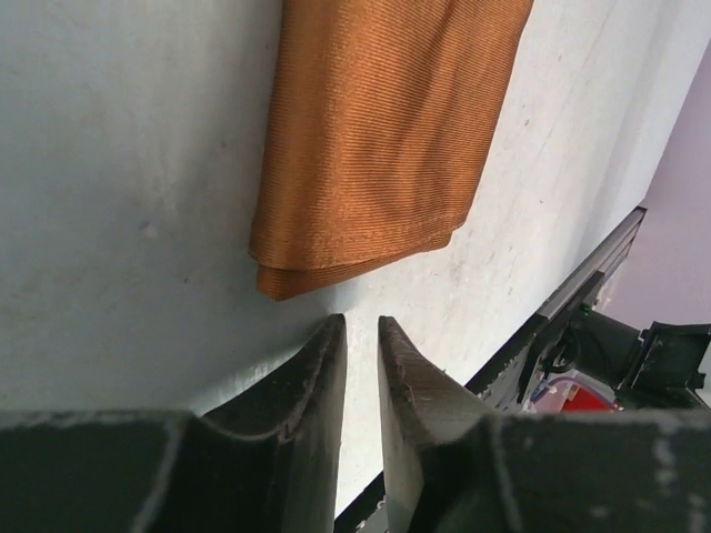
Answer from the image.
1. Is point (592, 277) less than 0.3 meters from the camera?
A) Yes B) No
B)
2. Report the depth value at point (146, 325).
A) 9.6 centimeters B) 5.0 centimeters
A)
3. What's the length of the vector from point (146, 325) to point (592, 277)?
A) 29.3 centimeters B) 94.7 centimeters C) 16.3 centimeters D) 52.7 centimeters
D)
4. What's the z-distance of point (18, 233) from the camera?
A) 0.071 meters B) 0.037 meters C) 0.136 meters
A)
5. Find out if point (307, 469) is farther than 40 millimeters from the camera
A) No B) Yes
B)
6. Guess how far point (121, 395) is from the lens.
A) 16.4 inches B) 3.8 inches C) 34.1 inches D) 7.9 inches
B)
